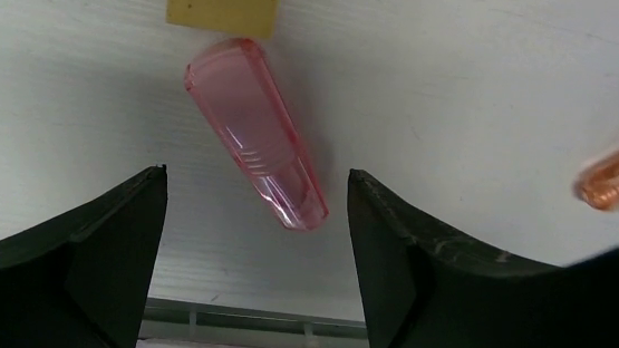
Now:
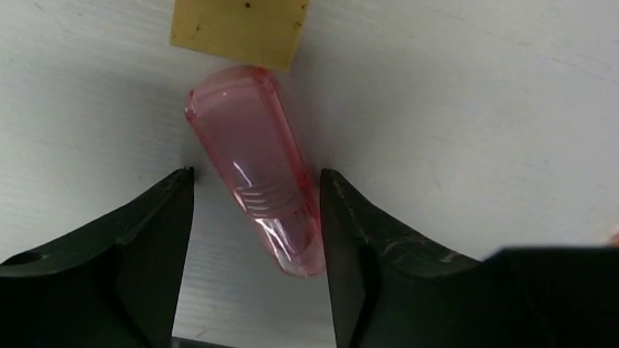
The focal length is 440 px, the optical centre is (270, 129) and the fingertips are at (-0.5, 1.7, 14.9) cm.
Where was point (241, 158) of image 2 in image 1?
[236, 122]
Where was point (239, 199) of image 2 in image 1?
[237, 159]
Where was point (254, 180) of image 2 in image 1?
[249, 141]
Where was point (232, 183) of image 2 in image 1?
[230, 145]
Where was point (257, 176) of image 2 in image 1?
[252, 137]
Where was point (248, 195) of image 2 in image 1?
[245, 155]
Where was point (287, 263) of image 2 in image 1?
[288, 219]
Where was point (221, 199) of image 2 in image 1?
[220, 165]
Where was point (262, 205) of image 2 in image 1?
[259, 163]
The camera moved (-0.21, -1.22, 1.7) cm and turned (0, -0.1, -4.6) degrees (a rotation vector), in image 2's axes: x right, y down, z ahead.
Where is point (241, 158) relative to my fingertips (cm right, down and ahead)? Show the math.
Same point in image 1: (236, 122)
Lens distortion: small
With the camera's turn undone = (236, 122) rotated by (0, 0.1, 4.6) degrees = (237, 119)
Shift in y = 119 - 158 = -39 px
Pixels from centre = 119 - 129 = -10 px
Depth = (focal length * move down - pixels from centre * move ahead) / shift = (440 * (-1.22) - (-10) * 1.7) / (-39) = (-536.8 - (-17)) / (-39) = -519.8 / (-39) = 13.3 cm
Right of the camera = (x - centre x) * depth / focal length = (241 - 270) * 13.3 / 440 = -0.9 cm
Down from the camera = (y - centre y) * depth / focal length = (158 - 129) * 13.3 / 440 = 0.9 cm
From the fingertips = (right, down, depth) - fingertips = (-0.9, 0.9, 13.3) - (-0.5, 1.7, 14.9) = (-0.4, -0.8, -1.6) cm
Would the fingertips close on that exact spot? maybe
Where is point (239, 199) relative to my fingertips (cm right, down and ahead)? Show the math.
Same point in image 1: (237, 159)
Lens distortion: small
With the camera's turn undone = (237, 159) rotated by (0, 0.1, 4.6) degrees = (235, 156)
Shift in y = 156 - 199 = -43 px
Pixels from centre = 156 - 129 = 27 px
Depth = (focal length * move down - pixels from centre * move ahead) / shift = (440 * (-1.22) - 27 * 1.7) / (-43) = (-536.8 - 45.9) / (-43) = -582.7 / (-43) = 13.6 cm
Right of the camera = (x - centre x) * depth / focal length = (239 - 270) * 13.6 / 440 = -1.0 cm
Down from the camera = (y - centre y) * depth / focal length = (199 - 129) * 13.6 / 440 = 2.2 cm
From the fingertips = (right, down, depth) - fingertips = (-1.0, 2.2, 13.6) - (-0.5, 1.7, 14.9) = (-0.5, 0.5, -1.3) cm
Would the fingertips close on that exact spot? yes
